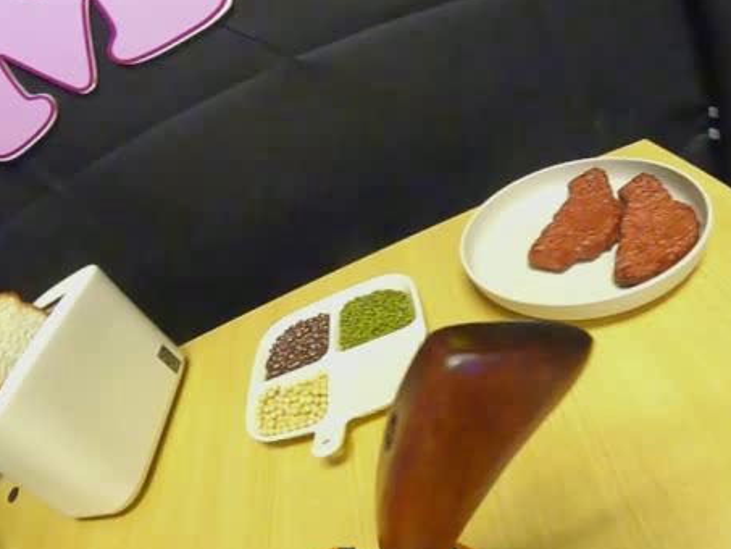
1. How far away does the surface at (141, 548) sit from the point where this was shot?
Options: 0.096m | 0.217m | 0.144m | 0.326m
0.326m
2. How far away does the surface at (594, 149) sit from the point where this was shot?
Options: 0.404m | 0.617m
0.617m
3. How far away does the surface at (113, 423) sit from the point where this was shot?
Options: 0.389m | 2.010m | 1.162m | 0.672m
0.389m
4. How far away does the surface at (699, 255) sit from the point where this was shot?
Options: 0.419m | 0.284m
0.284m
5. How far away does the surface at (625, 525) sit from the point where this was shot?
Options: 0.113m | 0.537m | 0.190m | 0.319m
0.190m
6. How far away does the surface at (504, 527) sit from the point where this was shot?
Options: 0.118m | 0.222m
0.222m
